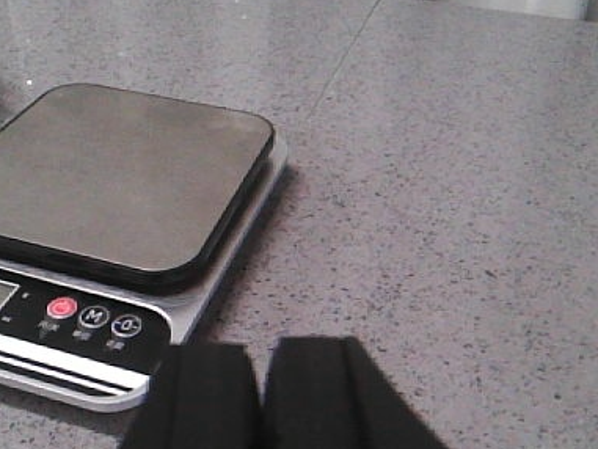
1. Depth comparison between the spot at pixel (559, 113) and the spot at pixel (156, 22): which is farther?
Depth comparison of the spot at pixel (559, 113) and the spot at pixel (156, 22): the farther is the spot at pixel (156, 22).
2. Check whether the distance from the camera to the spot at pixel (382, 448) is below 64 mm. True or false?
false
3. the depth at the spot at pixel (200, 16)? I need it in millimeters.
The depth at the spot at pixel (200, 16) is 624 mm.
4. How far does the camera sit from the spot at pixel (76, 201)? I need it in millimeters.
Relative to the camera, the spot at pixel (76, 201) sits at a depth of 347 mm.
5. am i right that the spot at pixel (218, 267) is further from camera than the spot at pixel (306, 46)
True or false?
false
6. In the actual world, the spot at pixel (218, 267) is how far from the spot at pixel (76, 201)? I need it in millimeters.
Taking depth into account, the spot at pixel (218, 267) and the spot at pixel (76, 201) are 73 mm apart.
